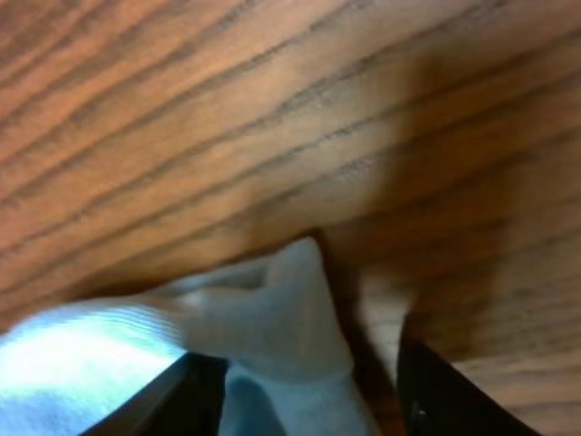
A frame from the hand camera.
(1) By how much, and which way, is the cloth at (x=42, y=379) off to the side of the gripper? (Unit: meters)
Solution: Left by 0.074 m
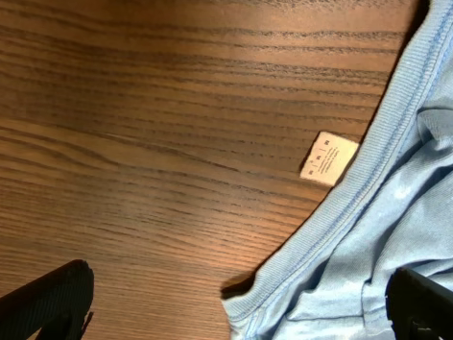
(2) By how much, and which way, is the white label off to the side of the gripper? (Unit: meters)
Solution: Right by 0.048 m
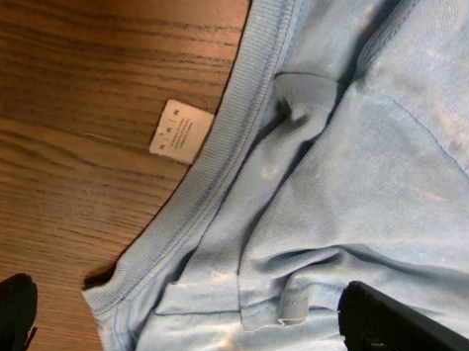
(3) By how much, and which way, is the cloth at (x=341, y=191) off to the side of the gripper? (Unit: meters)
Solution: Right by 0.079 m
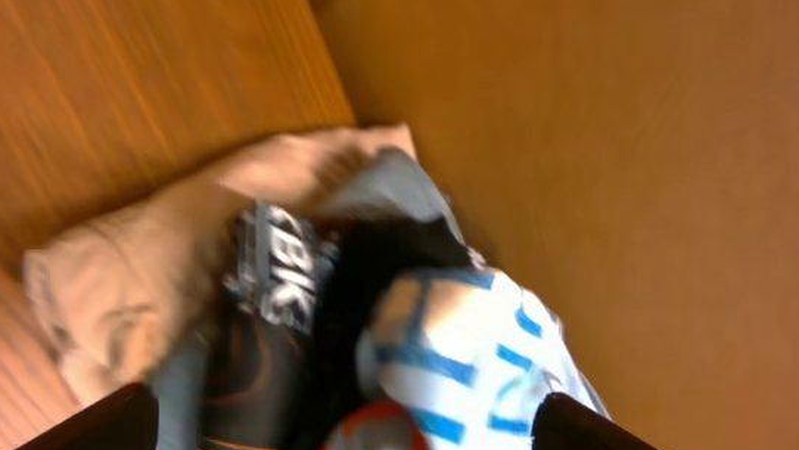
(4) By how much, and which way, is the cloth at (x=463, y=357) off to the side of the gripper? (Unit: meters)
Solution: Right by 0.045 m
